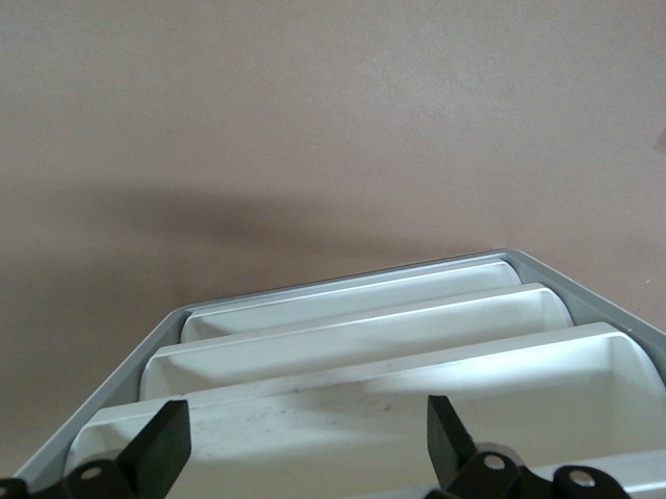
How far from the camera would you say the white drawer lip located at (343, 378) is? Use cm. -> Looks like 18.2 cm.
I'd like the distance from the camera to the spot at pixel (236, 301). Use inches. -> The spot at pixel (236, 301) sits about 12.7 in away.
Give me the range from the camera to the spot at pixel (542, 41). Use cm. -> It's roughly 28.2 cm from the lens.
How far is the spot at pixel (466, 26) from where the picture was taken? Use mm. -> Somewhere near 278 mm.
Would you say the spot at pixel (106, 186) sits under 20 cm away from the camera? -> No
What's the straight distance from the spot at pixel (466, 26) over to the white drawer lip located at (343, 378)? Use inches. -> roughly 9.9 in
